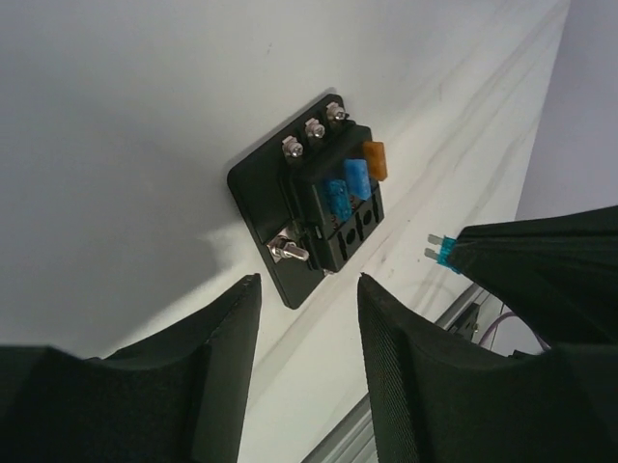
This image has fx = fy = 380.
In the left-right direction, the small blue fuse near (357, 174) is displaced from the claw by 2.7 centimeters right.
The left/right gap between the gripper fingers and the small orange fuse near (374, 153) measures 3.6 centimeters right.
